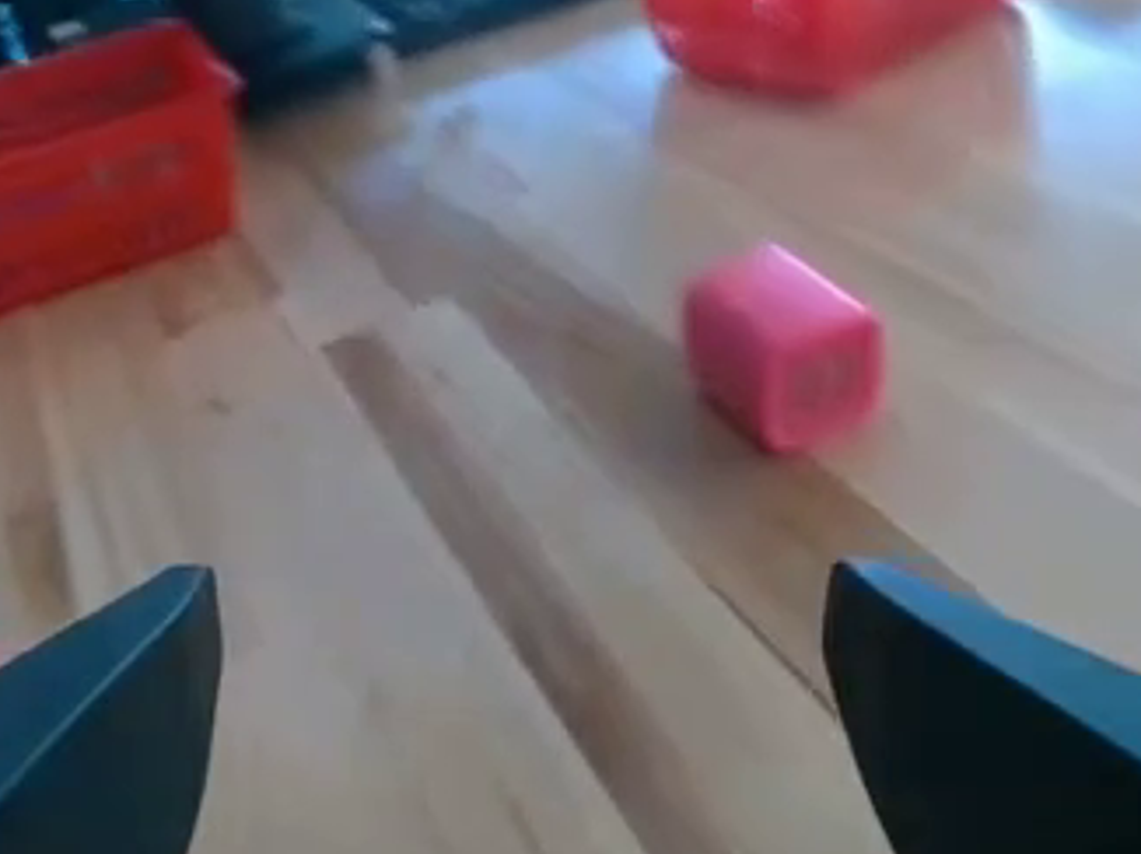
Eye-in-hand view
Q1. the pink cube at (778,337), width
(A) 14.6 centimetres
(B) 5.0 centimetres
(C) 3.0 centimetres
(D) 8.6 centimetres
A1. B

